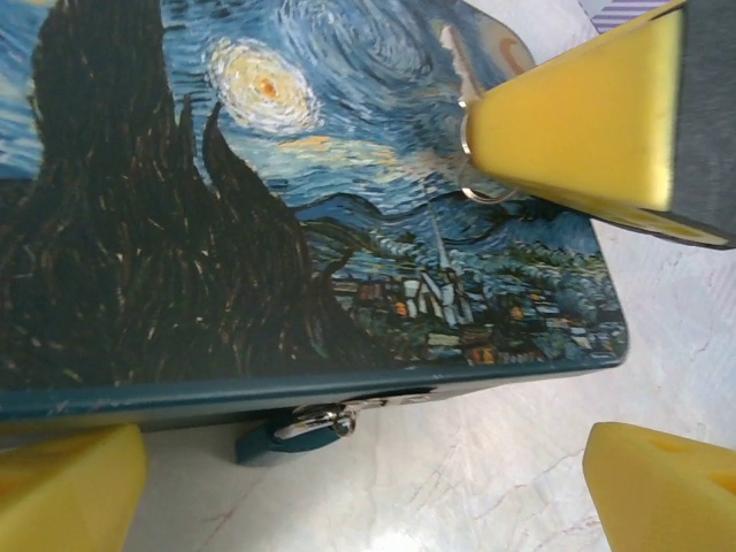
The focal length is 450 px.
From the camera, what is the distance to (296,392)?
0.231 feet

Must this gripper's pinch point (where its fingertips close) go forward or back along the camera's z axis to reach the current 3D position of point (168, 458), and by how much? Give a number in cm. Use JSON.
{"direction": "forward", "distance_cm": 3.0}

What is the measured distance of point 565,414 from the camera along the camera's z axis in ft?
0.73

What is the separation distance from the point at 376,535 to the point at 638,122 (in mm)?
138

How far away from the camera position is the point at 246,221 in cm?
7.6

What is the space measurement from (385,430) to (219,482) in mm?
61

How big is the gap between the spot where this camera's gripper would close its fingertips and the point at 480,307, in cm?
3.9

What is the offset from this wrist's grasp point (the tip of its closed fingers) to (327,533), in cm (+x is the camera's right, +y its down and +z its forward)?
(-1.1, 4.4, 4.6)

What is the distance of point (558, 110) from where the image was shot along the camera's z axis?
0.287 feet

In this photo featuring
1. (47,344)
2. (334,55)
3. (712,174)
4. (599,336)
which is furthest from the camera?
(599,336)

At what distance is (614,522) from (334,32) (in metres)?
0.12

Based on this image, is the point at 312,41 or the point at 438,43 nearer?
the point at 312,41

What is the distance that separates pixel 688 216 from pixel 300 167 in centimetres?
7.5

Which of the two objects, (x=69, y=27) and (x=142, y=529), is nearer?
(x=69, y=27)

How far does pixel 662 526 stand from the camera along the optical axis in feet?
0.23

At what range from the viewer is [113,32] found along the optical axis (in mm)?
75

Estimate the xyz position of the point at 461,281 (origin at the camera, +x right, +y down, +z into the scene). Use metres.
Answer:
(0.022, 0.001, 0.101)

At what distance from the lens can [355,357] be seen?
0.08 metres

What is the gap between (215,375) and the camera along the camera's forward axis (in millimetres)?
64

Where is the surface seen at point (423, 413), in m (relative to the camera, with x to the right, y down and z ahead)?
(0.024, 0.053, 0.176)

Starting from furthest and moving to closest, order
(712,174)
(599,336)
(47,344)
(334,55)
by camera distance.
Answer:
(599,336)
(334,55)
(712,174)
(47,344)

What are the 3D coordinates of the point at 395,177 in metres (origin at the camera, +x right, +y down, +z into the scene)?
(0.008, -0.022, 0.101)

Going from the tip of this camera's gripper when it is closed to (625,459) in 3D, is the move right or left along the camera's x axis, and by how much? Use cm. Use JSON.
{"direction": "right", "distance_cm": 4.7}

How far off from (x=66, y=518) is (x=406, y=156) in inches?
3.71

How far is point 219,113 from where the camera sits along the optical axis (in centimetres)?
8.1

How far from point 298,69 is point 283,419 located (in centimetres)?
9.0

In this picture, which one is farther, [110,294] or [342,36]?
[342,36]
